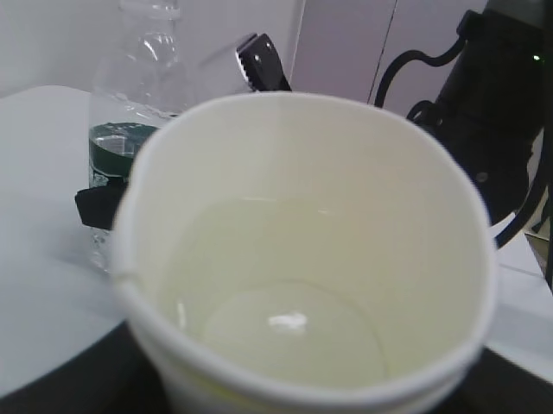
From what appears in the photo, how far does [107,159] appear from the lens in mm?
227

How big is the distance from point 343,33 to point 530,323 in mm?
1387

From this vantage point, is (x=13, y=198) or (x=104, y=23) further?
(x=104, y=23)

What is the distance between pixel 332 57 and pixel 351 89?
0.137m

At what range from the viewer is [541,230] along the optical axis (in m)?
1.713

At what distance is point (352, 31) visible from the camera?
4.953 ft

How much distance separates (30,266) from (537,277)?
0.384 meters

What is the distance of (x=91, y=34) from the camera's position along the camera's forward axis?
1.883 ft

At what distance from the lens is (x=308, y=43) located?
1.588m

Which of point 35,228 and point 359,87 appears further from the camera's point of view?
point 359,87

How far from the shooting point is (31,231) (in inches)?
11.74

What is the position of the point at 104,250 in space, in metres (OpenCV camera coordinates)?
(-0.118, 0.040, 0.293)

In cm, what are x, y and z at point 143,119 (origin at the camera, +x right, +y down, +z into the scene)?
(-7.3, -4.0, 23.4)

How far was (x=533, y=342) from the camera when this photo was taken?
290mm

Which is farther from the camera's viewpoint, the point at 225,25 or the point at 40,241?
the point at 225,25

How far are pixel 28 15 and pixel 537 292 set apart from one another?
572mm

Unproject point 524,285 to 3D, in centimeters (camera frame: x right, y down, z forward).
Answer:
(20.0, 7.4, 34.6)

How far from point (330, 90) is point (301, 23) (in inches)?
10.36

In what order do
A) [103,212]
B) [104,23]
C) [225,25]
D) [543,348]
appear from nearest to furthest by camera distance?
[103,212] < [543,348] < [104,23] < [225,25]

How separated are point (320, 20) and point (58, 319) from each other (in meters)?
1.494

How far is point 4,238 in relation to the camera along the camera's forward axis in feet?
0.941

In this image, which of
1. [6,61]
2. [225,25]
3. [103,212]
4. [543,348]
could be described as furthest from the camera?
[225,25]

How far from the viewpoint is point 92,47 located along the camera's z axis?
582 millimetres
